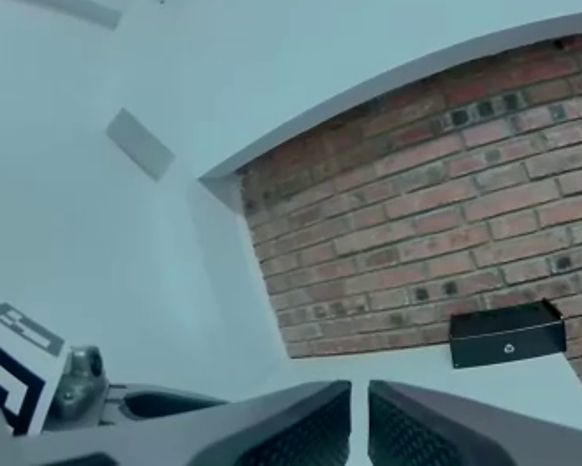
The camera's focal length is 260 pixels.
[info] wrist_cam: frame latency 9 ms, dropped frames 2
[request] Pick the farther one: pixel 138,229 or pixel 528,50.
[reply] Pixel 138,229.
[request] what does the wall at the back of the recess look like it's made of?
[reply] reddish bricks with mortar
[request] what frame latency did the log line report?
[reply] 9 ms
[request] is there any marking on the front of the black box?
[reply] yes, there's a small white symbol on it.
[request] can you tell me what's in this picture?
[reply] it's a tilted view past a gripper's two fingers, showing a white wall with a brick-backed recess and a black box on a white surface.
